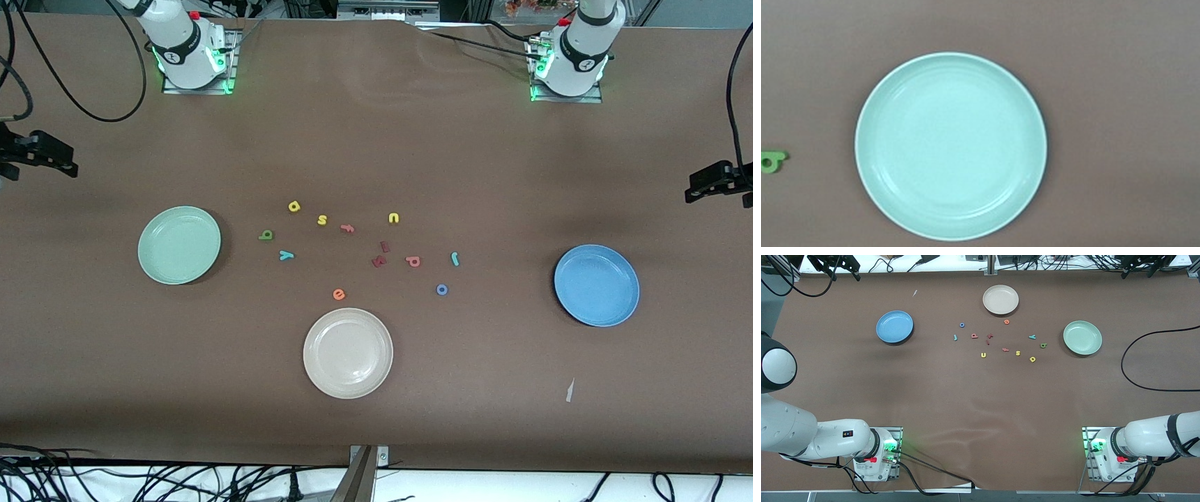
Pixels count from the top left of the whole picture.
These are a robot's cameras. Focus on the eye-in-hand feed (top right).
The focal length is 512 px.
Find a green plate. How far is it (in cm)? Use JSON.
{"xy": [952, 147], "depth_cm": 54.7}
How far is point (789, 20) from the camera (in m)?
0.53
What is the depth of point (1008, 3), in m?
0.52
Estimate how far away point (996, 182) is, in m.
0.55
